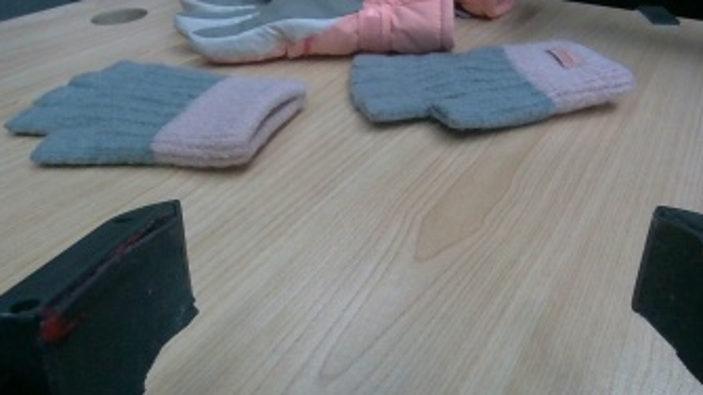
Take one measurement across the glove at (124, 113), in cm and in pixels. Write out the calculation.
Physical size ≈ 15.7 cm
Opposite edges: (24, 112), (292, 116)
Size in the image = sqrt((292 - 24)^2 + (116 - 112)^2) = 268 px
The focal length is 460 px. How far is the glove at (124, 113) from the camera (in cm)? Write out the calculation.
Distance = focal length * physical size / size in the image = 460 * 15.7 / 268 = 26.9 cm
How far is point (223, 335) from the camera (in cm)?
15.1
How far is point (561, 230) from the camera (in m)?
0.19
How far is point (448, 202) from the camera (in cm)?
20.2
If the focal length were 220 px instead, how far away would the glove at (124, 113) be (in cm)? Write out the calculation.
Distance = focal length * physical size / size in the image = 220 * 15.7 / 268 = 12.9 cm
